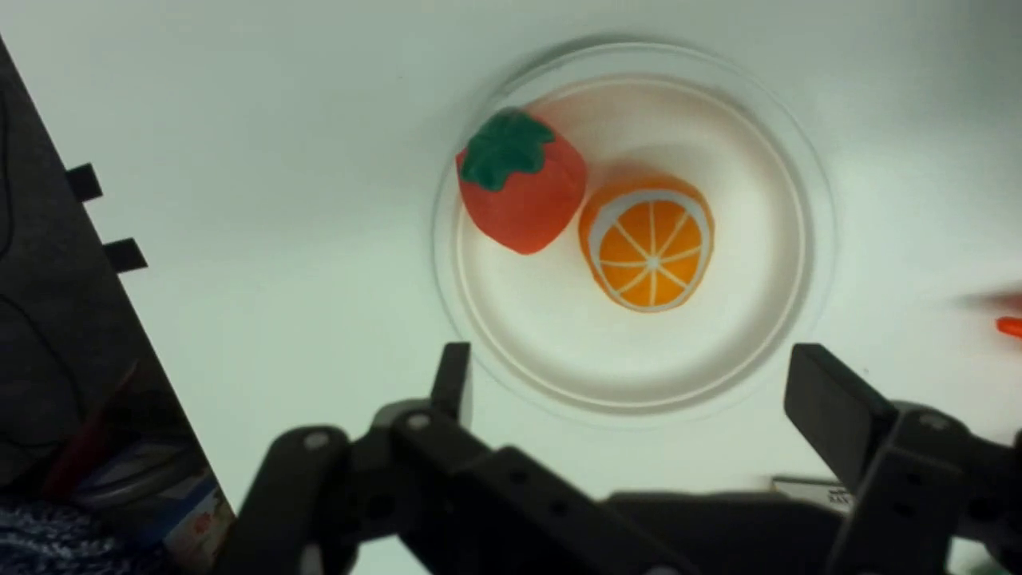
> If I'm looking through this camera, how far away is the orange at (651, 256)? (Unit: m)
Roughly 0.227 m.
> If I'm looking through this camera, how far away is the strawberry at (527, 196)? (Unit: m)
Roughly 0.228 m.
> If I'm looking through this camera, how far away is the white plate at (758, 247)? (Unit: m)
Roughly 0.261 m.
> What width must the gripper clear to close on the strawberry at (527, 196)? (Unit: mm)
51 mm or so.
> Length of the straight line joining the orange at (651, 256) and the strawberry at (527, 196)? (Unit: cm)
Looks like 5.4 cm.
